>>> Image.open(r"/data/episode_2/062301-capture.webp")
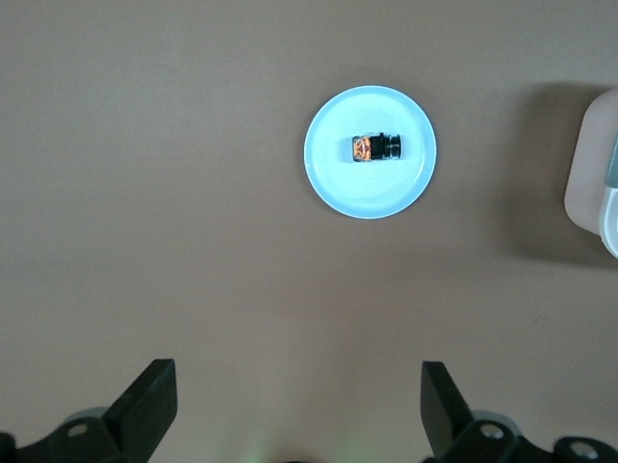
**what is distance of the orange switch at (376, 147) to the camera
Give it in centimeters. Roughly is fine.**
~57 centimeters.

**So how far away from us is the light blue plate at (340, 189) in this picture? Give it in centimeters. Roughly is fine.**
~61 centimeters.

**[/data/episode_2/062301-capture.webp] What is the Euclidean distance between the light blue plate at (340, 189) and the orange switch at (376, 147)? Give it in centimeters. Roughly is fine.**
~8 centimeters.

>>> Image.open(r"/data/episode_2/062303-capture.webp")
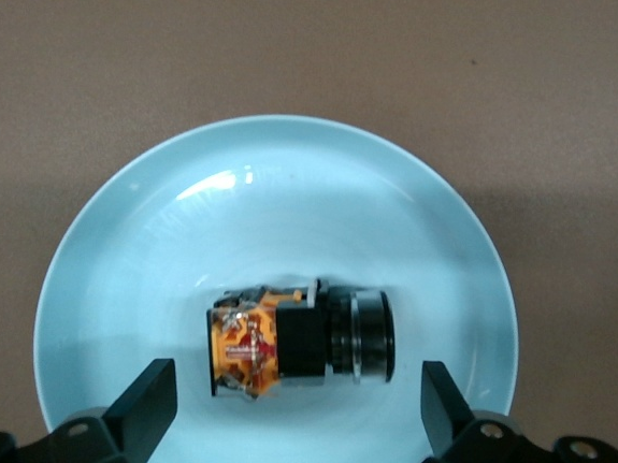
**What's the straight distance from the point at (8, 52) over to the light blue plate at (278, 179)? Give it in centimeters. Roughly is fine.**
~12 centimeters.

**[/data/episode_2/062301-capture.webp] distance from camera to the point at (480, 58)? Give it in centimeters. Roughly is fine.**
~57 centimeters.

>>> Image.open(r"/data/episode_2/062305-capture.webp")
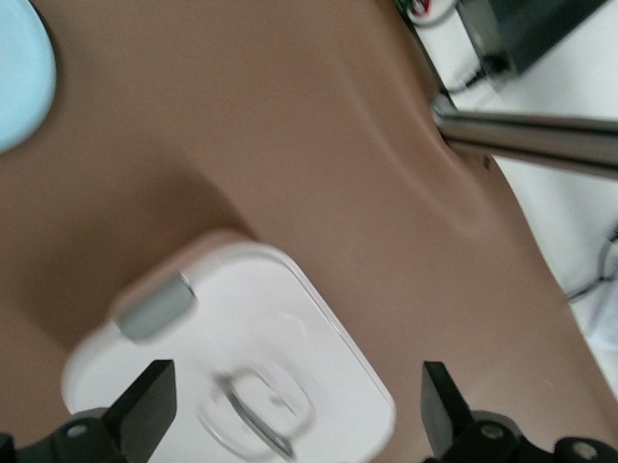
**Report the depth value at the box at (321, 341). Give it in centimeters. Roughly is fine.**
~43 centimeters.

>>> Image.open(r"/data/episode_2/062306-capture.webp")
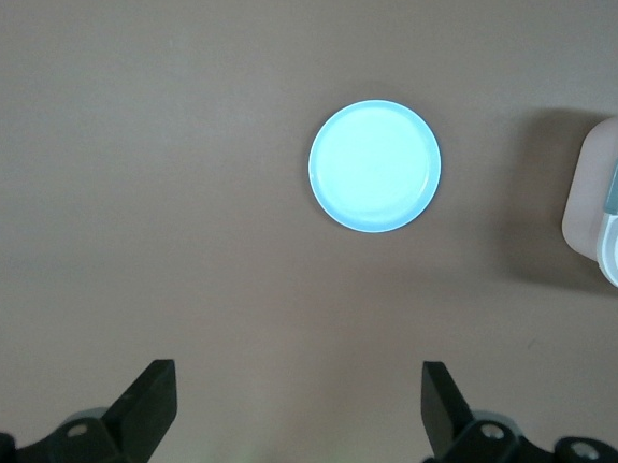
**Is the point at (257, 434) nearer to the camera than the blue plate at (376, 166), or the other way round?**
The blue plate at (376, 166).

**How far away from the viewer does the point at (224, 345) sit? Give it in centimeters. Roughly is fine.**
~67 centimeters.

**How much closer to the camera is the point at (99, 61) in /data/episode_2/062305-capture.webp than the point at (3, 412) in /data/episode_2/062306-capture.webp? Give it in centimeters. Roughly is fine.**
28 centimeters.

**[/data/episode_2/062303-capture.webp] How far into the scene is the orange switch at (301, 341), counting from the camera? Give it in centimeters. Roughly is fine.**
~15 centimeters.

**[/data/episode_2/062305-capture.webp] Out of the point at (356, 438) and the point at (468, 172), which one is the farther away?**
The point at (468, 172).

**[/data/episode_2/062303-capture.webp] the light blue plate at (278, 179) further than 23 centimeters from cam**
No.

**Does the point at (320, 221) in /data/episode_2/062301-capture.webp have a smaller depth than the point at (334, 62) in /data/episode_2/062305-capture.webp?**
No.

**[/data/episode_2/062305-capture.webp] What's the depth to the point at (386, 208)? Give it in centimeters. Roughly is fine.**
~59 centimeters.

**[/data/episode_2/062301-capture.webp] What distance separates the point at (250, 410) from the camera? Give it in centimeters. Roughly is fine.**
~70 centimeters.

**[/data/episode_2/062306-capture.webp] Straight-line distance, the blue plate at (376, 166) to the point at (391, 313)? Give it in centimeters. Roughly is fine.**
~23 centimeters.

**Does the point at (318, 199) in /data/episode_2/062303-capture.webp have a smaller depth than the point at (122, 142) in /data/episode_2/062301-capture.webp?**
Yes.

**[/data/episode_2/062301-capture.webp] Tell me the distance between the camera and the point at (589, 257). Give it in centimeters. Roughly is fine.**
~61 centimeters.

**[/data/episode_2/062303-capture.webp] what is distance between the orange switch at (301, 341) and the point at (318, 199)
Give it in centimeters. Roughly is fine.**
~6 centimeters.

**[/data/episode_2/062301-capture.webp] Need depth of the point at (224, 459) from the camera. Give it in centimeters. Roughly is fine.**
~72 centimeters.

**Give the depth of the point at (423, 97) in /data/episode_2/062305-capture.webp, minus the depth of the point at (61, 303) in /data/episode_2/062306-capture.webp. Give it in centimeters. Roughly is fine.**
-12 centimeters.

